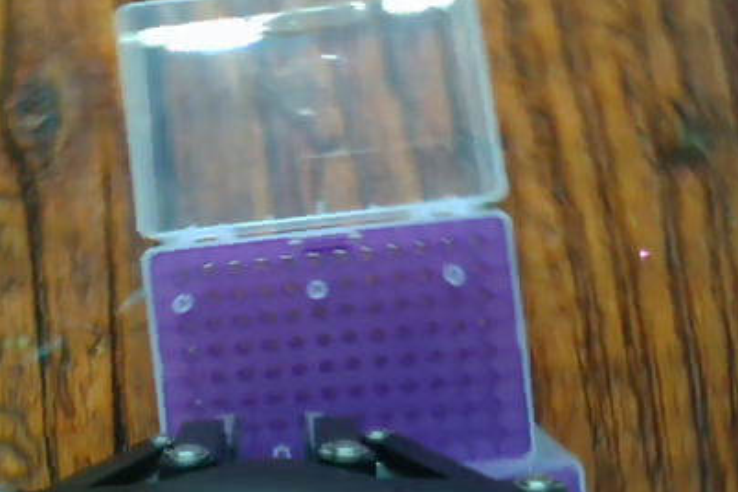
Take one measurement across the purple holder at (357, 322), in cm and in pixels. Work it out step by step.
Real size ≈ 12.0 cm
Edge pixels: (156, 371), (523, 335)
Apparent size = √((523 − 156)² + (371 − 335)²) = 369 px
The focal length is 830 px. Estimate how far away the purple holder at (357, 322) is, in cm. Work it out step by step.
Distance = focal length × real size ÷ apparent size = 830 × 12.0 ÷ 369 = 27.0 cm
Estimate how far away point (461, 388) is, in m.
0.270
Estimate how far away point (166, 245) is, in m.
0.291
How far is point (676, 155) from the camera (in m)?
0.312
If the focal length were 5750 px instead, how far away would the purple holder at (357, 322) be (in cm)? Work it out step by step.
Distance = focal length × real size ÷ apparent size = 5750 × 12.0 ÷ 369 = 187.0 cm
